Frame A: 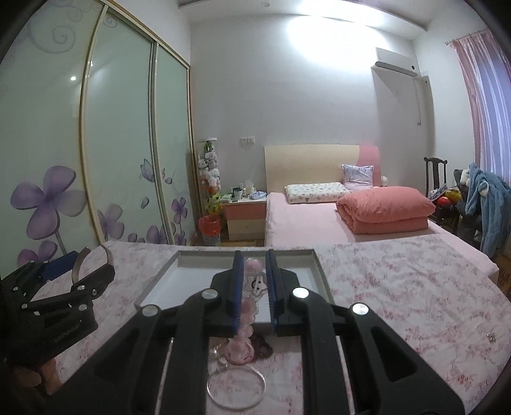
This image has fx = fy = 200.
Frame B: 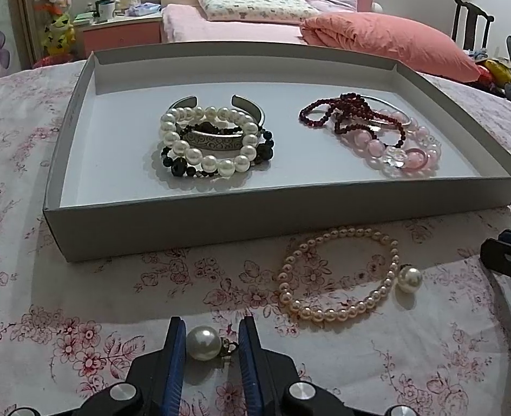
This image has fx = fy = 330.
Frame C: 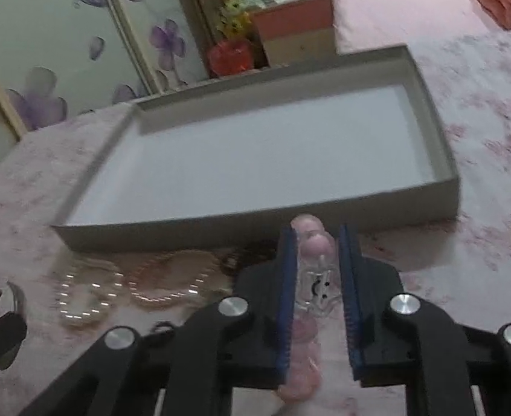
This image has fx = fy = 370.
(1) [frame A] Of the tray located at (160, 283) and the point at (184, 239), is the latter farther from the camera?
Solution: yes
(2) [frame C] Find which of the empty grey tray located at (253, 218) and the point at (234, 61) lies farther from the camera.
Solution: the point at (234, 61)
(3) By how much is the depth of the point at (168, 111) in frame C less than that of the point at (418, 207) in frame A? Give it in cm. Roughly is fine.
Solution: 57 centimeters
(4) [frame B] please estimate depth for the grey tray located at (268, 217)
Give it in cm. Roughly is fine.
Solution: 15 centimeters
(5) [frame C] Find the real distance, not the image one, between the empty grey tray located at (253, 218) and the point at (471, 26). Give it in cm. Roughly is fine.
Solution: 118 centimeters
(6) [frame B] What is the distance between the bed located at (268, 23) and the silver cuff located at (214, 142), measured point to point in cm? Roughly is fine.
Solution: 171 centimeters
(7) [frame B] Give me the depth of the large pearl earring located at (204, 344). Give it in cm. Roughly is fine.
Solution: 11 centimeters
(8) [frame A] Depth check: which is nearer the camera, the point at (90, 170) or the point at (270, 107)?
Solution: the point at (90, 170)
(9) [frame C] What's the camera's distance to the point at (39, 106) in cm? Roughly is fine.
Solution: 107 centimeters
